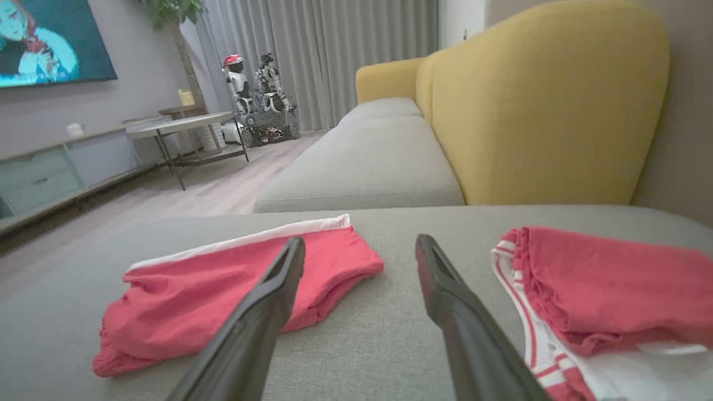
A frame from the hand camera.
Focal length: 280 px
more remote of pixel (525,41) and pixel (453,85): Pixel (453,85)
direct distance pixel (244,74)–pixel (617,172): 3921 mm
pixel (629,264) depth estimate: 238 mm
